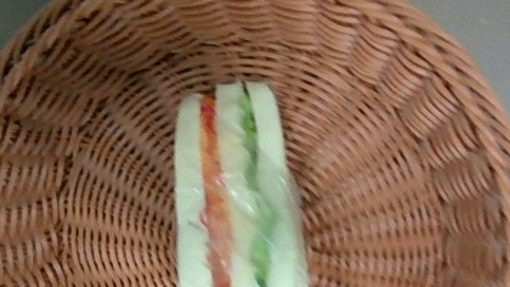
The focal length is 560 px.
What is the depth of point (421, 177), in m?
0.300
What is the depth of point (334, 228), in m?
0.306
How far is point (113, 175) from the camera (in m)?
0.309
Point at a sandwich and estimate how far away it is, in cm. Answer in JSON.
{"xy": [241, 246], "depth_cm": 23.0}
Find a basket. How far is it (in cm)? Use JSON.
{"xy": [26, 228], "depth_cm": 30.4}
